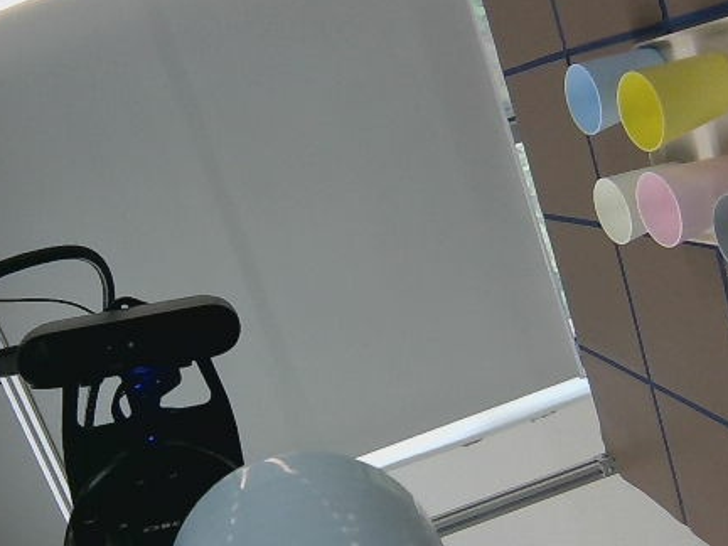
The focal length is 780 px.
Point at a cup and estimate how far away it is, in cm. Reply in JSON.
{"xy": [669, 98], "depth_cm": 69.0}
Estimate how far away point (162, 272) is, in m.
2.377
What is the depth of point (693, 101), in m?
0.694
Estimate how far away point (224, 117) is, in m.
2.288
